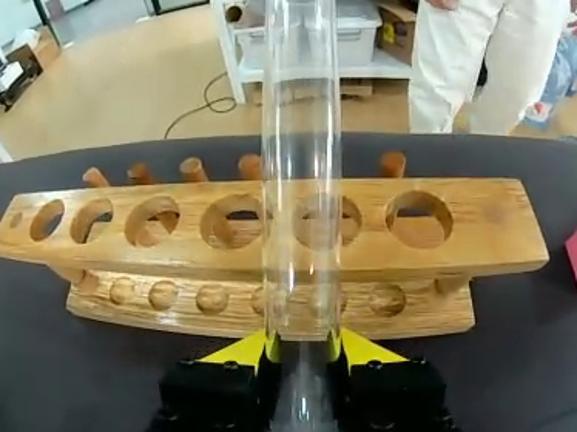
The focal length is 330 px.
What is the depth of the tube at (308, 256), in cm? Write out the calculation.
Actual size ≈ 2.0 cm
Edges: (264, 256), (338, 256)
Size in pixels = 338 - 264 = 74 px
Depth = focal length · actual size / size in pixels = 330 · 2.0 / 74 = 8.9 cm
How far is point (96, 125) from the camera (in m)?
1.59
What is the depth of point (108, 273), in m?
0.17
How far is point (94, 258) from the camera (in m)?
0.10
